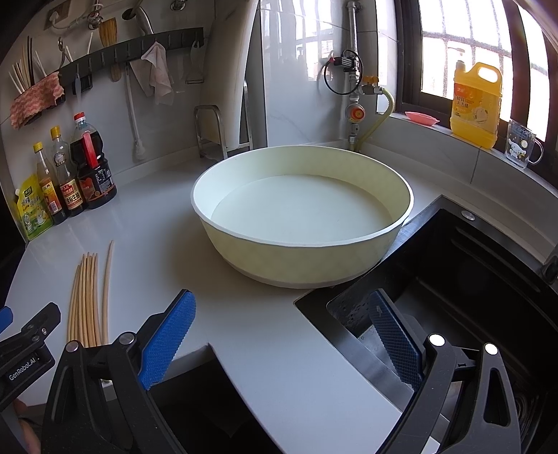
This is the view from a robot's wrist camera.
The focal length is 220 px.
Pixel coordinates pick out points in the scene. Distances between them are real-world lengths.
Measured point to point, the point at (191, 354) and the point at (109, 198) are 50.8 centimetres apart.
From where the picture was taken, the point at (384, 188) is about 31.6 centimetres away.
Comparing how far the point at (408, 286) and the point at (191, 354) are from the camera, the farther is the point at (408, 286).
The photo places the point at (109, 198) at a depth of 45.9 centimetres.
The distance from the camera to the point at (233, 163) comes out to 35.6 centimetres.
